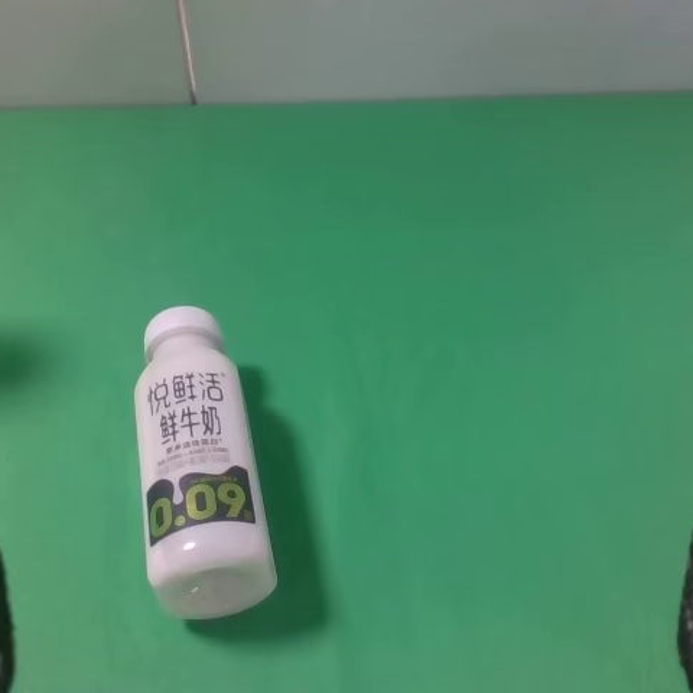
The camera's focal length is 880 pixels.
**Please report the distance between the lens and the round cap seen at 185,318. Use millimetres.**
440 mm from the camera.

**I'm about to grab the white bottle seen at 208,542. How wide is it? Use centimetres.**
I'd estimate 4.9 cm.

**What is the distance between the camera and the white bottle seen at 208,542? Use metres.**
0.347 m from the camera.

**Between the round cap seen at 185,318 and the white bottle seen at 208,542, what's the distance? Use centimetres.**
Close to 13.2 cm.

